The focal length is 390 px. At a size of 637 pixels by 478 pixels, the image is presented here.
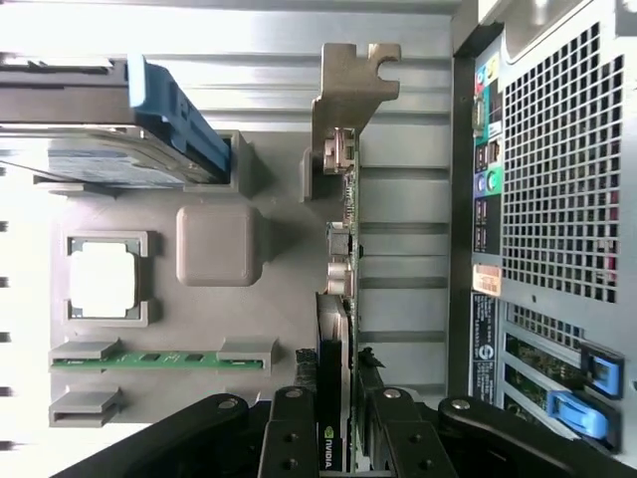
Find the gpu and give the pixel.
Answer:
(340,250)

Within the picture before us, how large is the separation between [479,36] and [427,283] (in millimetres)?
165

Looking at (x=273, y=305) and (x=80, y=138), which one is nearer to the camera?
(x=80, y=138)

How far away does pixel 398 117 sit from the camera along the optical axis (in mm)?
284

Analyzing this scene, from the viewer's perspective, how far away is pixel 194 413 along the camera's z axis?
0.094 m

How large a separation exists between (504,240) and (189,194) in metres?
0.206

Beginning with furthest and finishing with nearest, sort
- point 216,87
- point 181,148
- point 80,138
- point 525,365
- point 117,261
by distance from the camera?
point 216,87
point 117,261
point 525,365
point 181,148
point 80,138

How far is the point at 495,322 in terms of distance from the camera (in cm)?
27.1

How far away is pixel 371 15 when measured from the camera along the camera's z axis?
281mm

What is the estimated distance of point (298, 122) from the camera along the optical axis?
283 millimetres

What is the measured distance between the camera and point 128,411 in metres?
0.277

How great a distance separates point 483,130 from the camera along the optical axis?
0.832 feet

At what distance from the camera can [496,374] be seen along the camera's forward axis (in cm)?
27.3

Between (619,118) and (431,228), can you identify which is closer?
(619,118)

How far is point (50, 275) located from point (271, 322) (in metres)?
0.160

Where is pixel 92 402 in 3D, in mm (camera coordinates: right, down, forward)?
(-150, 106, 258)

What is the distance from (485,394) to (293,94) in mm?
253

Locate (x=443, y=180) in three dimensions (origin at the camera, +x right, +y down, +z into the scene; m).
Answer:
(0.092, -0.046, 0.285)
